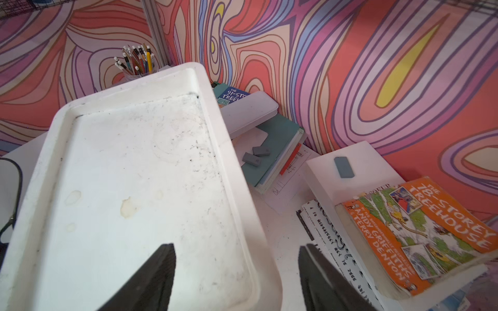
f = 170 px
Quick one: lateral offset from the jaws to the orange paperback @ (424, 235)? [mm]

286 right

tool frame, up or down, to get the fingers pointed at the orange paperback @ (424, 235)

down

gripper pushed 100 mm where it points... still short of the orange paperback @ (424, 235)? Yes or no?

yes

